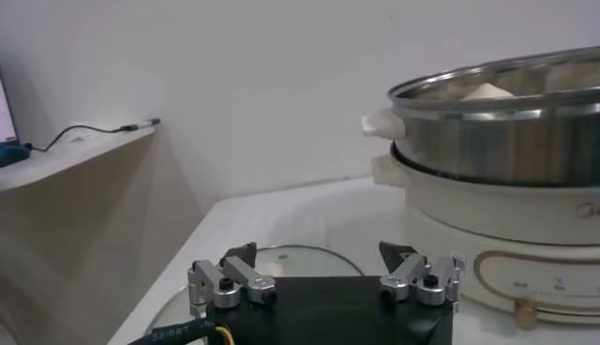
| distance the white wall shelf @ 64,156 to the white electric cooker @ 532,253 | 0.673 metres |
